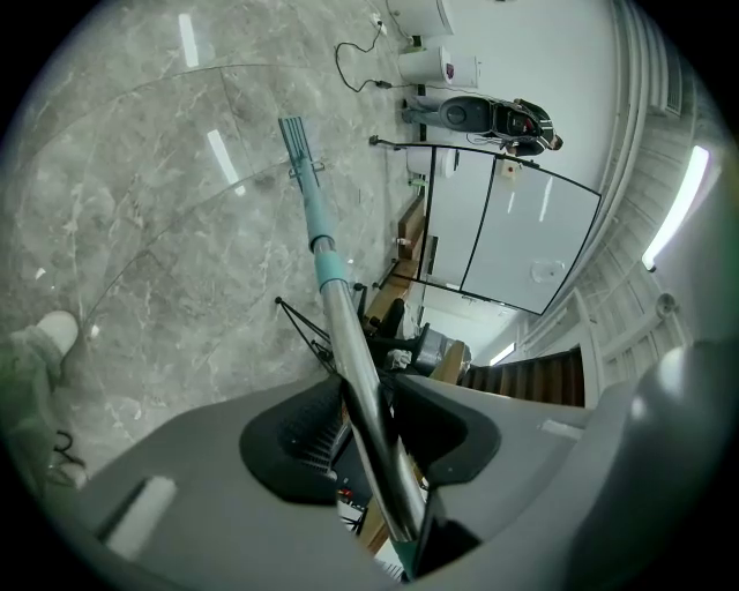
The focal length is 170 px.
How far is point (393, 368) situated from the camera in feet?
3.46

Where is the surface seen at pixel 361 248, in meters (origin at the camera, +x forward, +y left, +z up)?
(1.336, 0.055, 0.354)

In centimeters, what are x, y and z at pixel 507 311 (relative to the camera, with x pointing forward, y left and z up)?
(319.3, -300.8, -37.6)

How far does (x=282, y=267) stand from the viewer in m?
0.72

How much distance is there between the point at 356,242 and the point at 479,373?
10.789 ft

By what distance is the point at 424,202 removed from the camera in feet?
8.18

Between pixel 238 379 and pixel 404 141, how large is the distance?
2342mm

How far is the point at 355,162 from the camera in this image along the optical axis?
3.032 ft

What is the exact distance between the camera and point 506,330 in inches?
138.59

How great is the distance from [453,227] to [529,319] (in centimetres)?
260.9

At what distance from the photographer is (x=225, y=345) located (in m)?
0.55

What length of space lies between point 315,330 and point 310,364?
51.8 cm

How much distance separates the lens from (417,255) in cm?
231.1

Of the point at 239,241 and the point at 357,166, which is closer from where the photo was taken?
the point at 239,241

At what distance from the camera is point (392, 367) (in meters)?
1.06

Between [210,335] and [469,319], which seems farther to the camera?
[469,319]

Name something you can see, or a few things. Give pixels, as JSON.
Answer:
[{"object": "metal pole", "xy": [353, 346]}]

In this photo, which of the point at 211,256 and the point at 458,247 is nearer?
the point at 211,256
